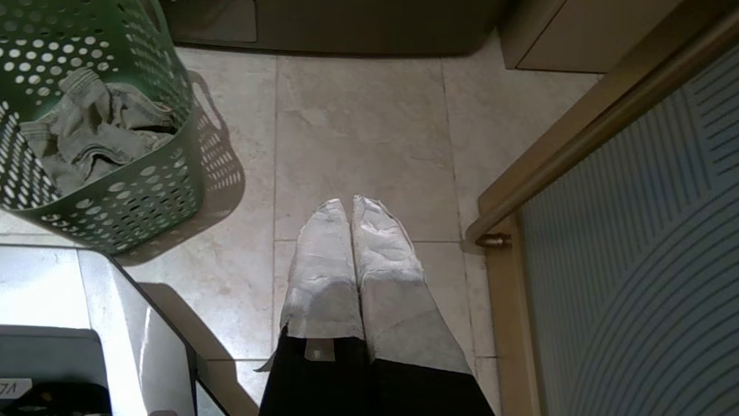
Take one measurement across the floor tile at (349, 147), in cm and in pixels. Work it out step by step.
Actual size ≈ 32.0 cm
Edge pixels: (277, 147), (449, 149)
Size in the image = √((449 - 277)² + (149 - 147)²) = 172 px
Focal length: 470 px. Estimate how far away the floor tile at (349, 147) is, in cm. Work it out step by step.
Distance from the camera = focal length · actual size / size in the image = 470 · 32.0 / 172 = 87.4 cm
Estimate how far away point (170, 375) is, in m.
0.500
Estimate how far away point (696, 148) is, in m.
0.412
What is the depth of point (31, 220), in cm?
51.9
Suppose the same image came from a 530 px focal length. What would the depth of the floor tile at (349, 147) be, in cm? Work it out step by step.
Distance from the camera = focal length · actual size / size in the image = 530 · 32.0 / 172 = 98.6 cm
